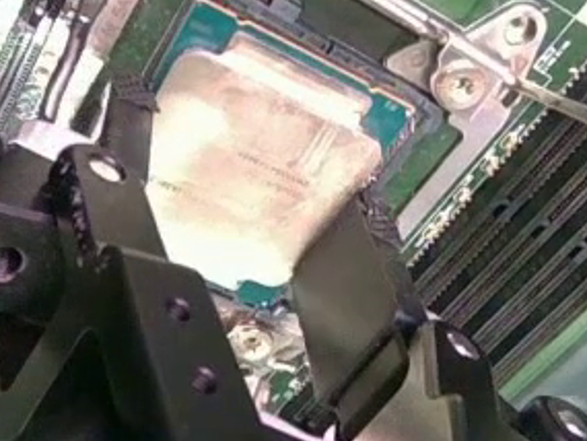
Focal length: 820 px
Operator: Distance of the surface at (515, 165) from the lens? Tell me briefly.
Robot: 16.6 centimeters, roughly.
Operator: So which is further, the surface at (513, 378) or the surface at (42, 235)? Tell me briefly.
Robot: The more distant is the surface at (513, 378).
Operator: From the camera's point of view, is the surface at (81, 15) or the surface at (79, 312) farther away? Tell me briefly.
Robot: Looks like the surface at (81, 15).
Operator: What's the camera's distance to the surface at (136, 353)? Tell me briefly.
Robot: The camera is 7.7 centimeters from the surface at (136, 353).
Operator: What's the depth of the surface at (266, 402) in this frame? Tell me briefly.
Robot: That's 19.6 centimeters.
